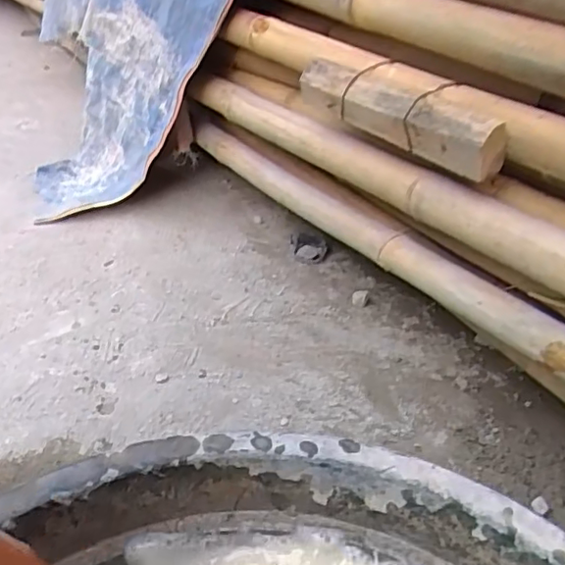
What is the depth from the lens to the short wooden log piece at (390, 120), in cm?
68.7
